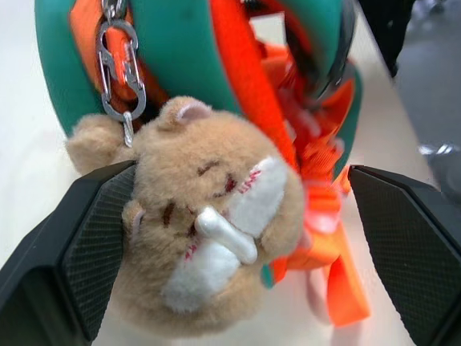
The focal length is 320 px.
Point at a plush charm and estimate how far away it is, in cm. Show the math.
Location: (215, 209)
Edges: (166, 102), (228, 326)
Span in pixels = √((228 − 166)² + (326 − 102)²) = 232 px
Actual span ≈ 7.0 cm
Distance from the camera = focal length × actual span / span in pixels = 320 × 7.0 / 232 = 9.7 cm
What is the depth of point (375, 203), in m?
0.089
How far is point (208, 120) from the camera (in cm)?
9.9
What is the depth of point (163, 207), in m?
0.090
